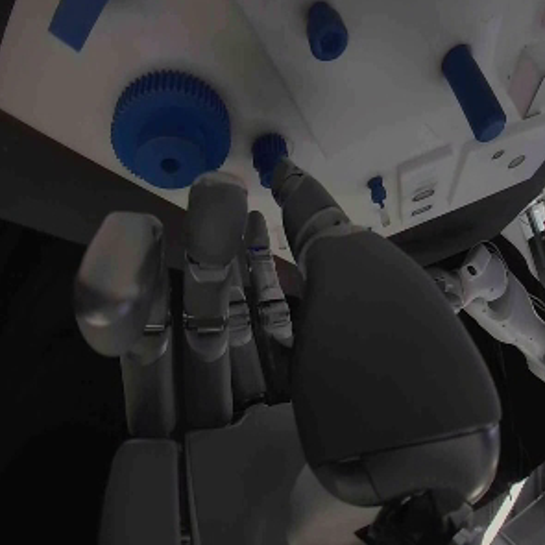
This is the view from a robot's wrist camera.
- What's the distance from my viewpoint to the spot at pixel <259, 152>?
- 0.136 m
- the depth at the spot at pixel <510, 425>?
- 0.758 m
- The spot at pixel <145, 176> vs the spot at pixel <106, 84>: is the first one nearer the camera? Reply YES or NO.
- NO
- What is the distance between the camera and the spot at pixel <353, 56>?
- 0.082 m
